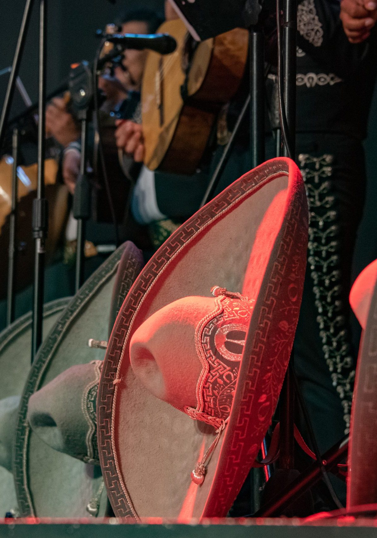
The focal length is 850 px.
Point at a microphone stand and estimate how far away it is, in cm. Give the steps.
Pixel: (13, 233)
Edge pixels: (8, 325), (16, 128)
Span in pixels = √((16 − 8)² + (325 − 128)²) = 197 px
Physical span ≈ 56.6 cm
Depth = focal length × physical span / span in pixels = 850 × 56.6 / 197 = 244.2 cm
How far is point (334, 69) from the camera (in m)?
1.915
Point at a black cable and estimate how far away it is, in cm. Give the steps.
Pixel: (99, 142)
Edge pixels: (101, 42), (117, 245)
Span in pixels = √((117 − 101)² + (245 − 42)²) = 204 px
Physical span ≈ 49.5 cm
Depth = focal length × physical span / span in pixels = 850 × 49.5 / 204 = 206.2 cm
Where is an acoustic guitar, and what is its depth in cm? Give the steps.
Pixel: (188, 95)
Edge pixels: (153, 169), (227, 31)
Span in pixels = √((227 − 153)² + (169 − 31)²) = 157 px
Physical span ≈ 40.7 cm
Depth = focal length × physical span / span in pixels = 850 × 40.7 / 157 = 220.4 cm
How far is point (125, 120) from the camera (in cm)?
241.3
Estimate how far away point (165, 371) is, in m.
1.257
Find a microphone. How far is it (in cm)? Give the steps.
Pixel: (144, 42)
Edge pixels: (104, 37), (176, 45)
Span in pixels = √((176 − 104)² + (45 − 37)²) = 72 px
Physical span ≈ 17.1 cm
Depth = focal length × physical span / span in pixels = 850 × 17.1 / 72 = 201.9 cm
